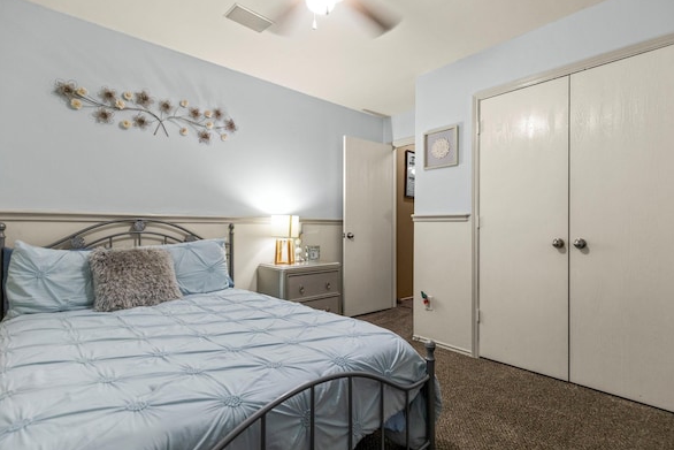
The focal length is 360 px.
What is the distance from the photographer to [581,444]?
67.1 inches

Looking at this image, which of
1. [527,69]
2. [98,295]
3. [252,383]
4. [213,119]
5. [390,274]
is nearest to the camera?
[252,383]

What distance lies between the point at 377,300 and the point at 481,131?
7.57 ft

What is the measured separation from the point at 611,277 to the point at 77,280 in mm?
3244

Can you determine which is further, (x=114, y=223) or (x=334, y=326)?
(x=114, y=223)

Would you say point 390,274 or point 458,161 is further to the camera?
point 390,274

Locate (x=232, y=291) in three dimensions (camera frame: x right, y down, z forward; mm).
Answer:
(-748, 480, 2584)

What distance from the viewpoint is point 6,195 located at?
2282mm

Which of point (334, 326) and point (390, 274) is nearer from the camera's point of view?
point (334, 326)

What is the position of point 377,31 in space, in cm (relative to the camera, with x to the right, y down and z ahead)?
(26, -124, 226)

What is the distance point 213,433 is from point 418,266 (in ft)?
8.64

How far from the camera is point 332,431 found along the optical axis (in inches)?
48.1

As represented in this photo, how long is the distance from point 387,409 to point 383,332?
32 centimetres

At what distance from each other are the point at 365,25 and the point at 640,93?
1713 millimetres

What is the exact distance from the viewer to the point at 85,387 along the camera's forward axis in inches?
41.7

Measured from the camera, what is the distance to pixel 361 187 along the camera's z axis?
417 cm

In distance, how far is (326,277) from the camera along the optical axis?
341cm

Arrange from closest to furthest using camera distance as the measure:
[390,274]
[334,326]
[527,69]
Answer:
1. [334,326]
2. [527,69]
3. [390,274]

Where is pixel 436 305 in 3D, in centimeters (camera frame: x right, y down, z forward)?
(89, 72, 317)

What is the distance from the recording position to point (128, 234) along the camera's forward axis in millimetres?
2712

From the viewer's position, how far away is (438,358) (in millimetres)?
2856

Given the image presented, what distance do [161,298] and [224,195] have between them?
4.18 ft

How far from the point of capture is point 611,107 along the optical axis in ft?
7.21
